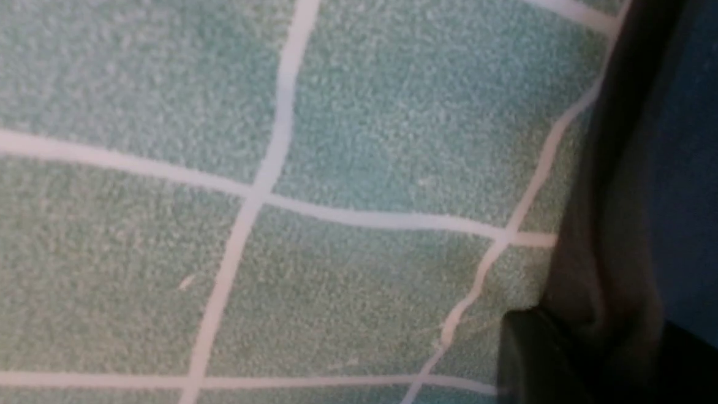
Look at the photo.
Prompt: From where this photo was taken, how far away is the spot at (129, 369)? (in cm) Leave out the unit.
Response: 9.9

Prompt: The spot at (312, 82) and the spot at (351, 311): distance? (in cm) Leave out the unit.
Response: 4.5

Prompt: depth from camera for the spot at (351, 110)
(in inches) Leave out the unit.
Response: 3.4

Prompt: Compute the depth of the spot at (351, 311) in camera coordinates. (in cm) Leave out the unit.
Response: 10.5

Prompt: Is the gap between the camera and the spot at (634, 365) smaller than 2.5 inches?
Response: no

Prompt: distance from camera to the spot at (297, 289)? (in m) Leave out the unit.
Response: 0.100

